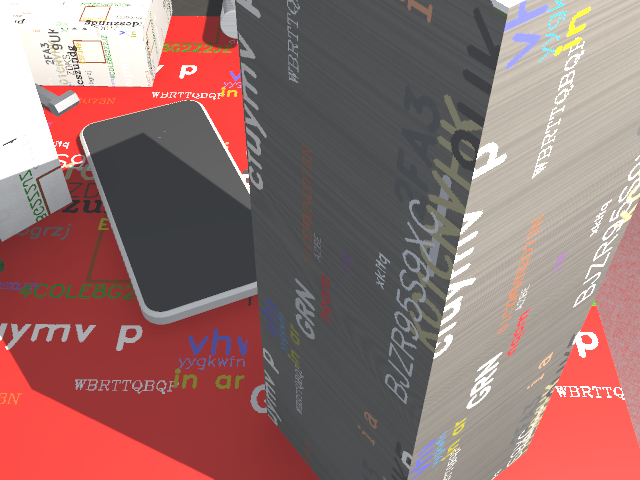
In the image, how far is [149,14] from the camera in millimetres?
443

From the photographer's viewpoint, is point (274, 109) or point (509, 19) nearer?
point (509, 19)

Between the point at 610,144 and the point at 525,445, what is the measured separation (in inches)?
6.32

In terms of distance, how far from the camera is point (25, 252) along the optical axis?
36.2cm

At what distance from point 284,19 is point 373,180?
3.8 centimetres

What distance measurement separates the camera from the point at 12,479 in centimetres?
28.4

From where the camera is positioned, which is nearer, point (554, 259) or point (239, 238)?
point (554, 259)

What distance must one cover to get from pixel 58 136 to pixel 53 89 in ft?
0.150

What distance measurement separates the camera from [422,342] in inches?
6.71

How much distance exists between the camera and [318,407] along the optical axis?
24.9 centimetres

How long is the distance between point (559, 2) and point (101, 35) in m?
0.361

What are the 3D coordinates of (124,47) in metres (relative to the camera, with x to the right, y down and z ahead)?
(-0.112, -0.111, 0.433)

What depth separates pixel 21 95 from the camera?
33.0 centimetres

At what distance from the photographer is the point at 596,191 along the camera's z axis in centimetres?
17.1

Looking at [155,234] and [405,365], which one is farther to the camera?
[155,234]

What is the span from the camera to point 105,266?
14.04 inches

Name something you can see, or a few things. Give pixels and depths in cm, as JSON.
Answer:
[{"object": "hex key", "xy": [56, 101], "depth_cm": 43.0}]

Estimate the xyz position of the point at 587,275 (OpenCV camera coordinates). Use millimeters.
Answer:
(73, 10, 205)
